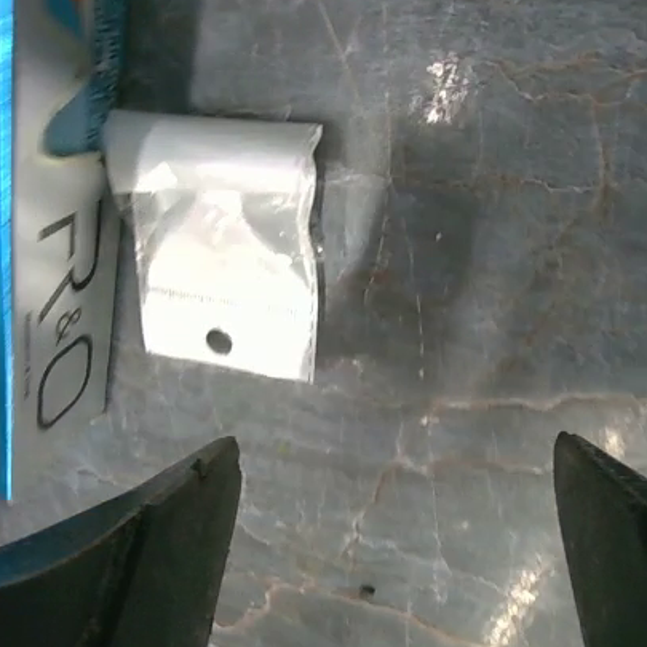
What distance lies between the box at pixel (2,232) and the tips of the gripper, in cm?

Around 9.4 cm.

